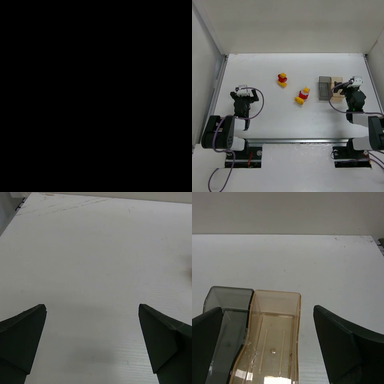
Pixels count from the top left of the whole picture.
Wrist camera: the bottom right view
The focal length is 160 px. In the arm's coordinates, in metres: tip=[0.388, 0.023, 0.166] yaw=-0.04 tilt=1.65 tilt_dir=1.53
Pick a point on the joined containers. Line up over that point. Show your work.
Joined containers: at (276, 294)
Going straight down, the gripper lands at: (273, 364)
Error right in the image ≈ 0.008 m
Error up in the image ≈ 0.097 m
Image right, in the arm's axes = (cos(yaw), sin(yaw)) = (cos(-0.04), sin(-0.04)) = (0.999, -0.040)
Image up, in the arm's axes = (-sin(yaw), cos(yaw)) = (0.040, 0.999)
Move = error right × image right + error up × image up = 0.008 × (0.999, -0.040) + 0.097 × (0.040, 0.999) = (0.012, 0.097) m
Goal = tip + move = (0.388, 0.023) + (0.012, 0.097) = (0.400, 0.120) m
Length of the move = √(0.012² + 0.097²) = 0.098 m
Lined up to begin with (within 0.02 m)? 0.098 ≥ 0.02, so no
